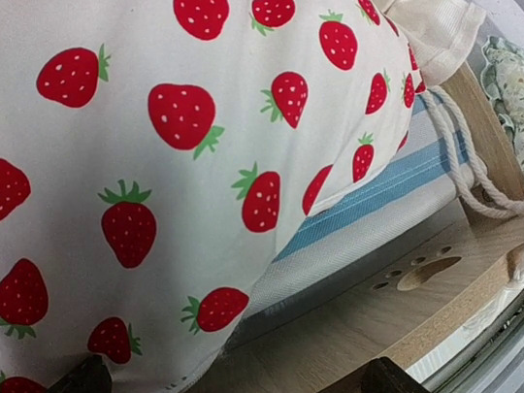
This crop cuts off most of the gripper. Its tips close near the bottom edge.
**Determine whether the paw cutout at [428, 273] is within 7.1 inches of the end-effector fingertips.**
Yep.

